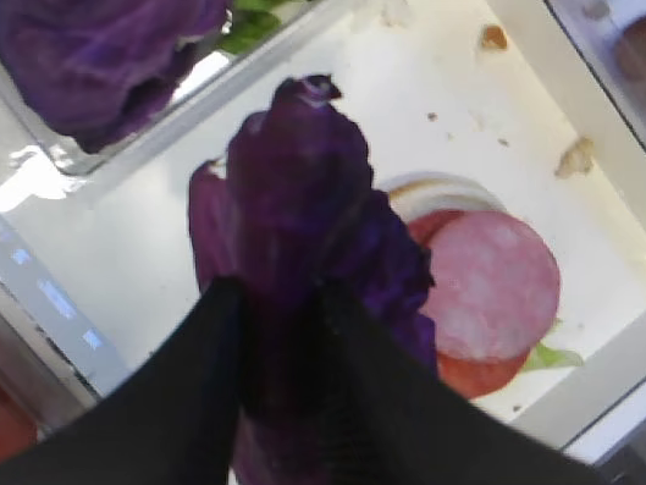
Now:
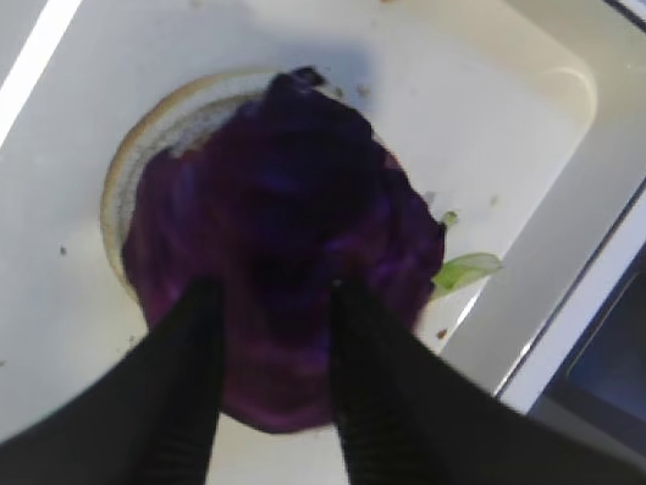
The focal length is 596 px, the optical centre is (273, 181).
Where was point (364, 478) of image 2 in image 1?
on the gripper
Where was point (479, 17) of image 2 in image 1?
[607, 207]
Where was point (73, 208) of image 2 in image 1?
hidden
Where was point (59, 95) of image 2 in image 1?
hidden
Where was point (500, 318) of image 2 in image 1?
[566, 406]
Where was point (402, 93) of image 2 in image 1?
[548, 234]
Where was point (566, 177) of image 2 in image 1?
[631, 328]
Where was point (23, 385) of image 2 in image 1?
hidden
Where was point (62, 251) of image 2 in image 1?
hidden
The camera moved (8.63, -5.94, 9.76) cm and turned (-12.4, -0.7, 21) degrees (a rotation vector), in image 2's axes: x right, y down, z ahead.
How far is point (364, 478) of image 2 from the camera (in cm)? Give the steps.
In image 1: it moves with the camera, so can't triangulate
Depth by eye ≈ 9.0 cm
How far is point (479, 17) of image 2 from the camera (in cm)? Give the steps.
In image 1: (607, 207)
Lens distortion: small
Without the rotation = (607, 207) rotated by (12.4, 0.7, -21) degrees = (592, -50)
Parallax in x = 592 − 479 = 113 px
Pixels from centre = 592 − 273 = 319 px
Depth = (focal length × move right − pixels from centre × move ahead) / parallax = (596 × 8.63 − 319 × 9.76) / 113 = (5143.48 − 3113.44) / 113 = 2030.04 / 113 = 18.0 cm
